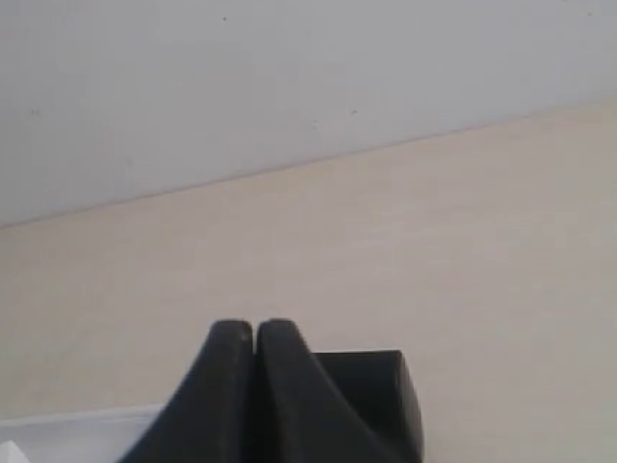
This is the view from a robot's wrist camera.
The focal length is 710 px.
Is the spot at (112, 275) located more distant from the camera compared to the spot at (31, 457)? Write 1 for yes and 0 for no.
1

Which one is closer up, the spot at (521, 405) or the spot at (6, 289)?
spot at (521, 405)

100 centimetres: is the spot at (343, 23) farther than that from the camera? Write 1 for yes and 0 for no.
0

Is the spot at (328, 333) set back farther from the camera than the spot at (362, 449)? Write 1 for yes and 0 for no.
1

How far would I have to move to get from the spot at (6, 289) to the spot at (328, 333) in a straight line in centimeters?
34.3

